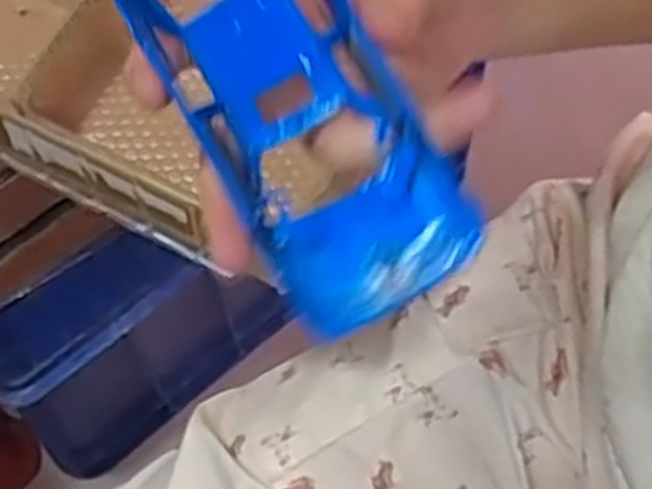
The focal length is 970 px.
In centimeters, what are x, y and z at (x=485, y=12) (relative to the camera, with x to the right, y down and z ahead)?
(5.5, -8.1, 33.1)

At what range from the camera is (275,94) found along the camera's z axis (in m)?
0.277

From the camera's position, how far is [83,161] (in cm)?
43.4

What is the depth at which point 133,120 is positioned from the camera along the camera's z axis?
486 millimetres

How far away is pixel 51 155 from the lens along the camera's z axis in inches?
17.66

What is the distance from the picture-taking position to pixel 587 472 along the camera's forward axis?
20.32 inches

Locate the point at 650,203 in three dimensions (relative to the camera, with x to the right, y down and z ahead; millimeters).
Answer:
(162, -21, 491)

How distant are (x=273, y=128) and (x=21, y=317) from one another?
59.6cm

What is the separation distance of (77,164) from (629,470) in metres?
0.294

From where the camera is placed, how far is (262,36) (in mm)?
272

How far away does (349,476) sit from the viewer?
0.531m

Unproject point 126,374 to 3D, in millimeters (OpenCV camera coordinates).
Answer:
(-214, 137, 1037)

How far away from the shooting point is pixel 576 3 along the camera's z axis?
36.4cm

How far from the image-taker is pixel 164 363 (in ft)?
3.455

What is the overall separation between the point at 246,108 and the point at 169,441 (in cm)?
86.7
